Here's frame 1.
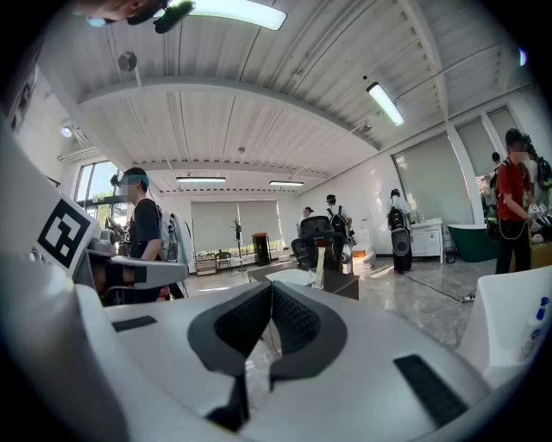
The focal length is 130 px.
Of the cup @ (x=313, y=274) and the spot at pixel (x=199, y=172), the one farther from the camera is the spot at pixel (x=199, y=172).
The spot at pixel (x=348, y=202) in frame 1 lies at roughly 370 centimeters from the camera.
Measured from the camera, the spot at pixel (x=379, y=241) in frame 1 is 291 centimeters away.
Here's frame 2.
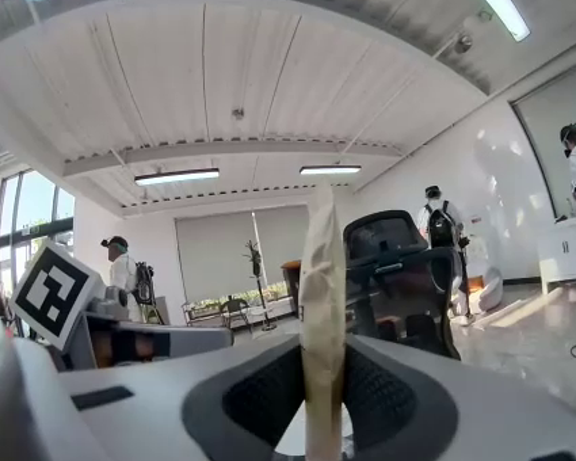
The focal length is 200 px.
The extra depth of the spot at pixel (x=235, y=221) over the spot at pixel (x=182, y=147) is 187 centimeters.
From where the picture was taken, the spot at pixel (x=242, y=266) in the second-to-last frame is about 407 centimeters away.
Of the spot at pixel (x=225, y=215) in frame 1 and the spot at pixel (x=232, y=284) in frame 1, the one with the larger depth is the spot at pixel (x=225, y=215) in frame 1.
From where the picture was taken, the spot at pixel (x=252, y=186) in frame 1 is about 463 centimeters away.
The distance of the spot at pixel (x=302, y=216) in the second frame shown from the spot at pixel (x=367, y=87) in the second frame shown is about 313 centimeters.
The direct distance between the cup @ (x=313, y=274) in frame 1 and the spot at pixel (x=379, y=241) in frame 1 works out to 342 centimeters.
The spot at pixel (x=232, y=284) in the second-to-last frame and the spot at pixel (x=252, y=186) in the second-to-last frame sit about 328 centimeters from each other.
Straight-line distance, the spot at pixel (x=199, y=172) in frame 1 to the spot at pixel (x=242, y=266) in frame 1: 310 centimeters.
